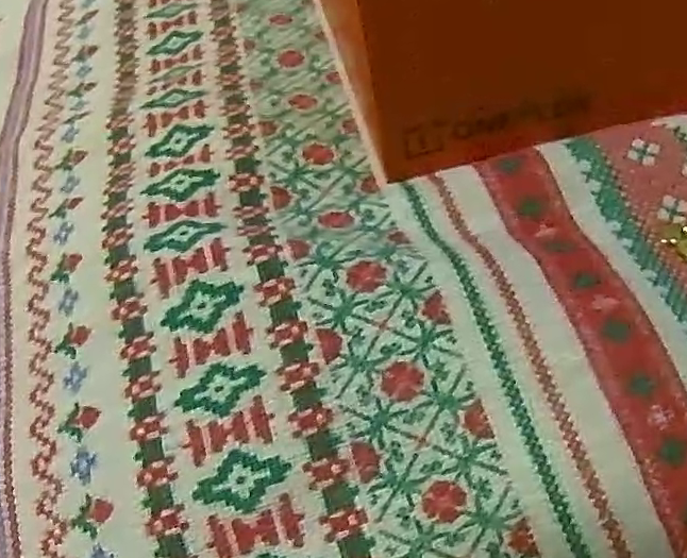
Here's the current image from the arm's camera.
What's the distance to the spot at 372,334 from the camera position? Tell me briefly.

I'd estimate 14.3 cm.

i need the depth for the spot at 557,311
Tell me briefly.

Roughly 13.7 cm.

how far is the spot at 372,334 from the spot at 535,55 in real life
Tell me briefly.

Around 6.8 cm.

